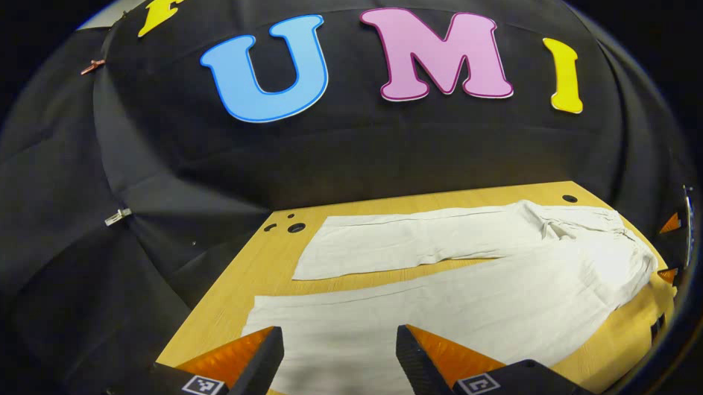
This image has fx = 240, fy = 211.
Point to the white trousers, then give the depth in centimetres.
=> <458, 299>, 30.0 cm
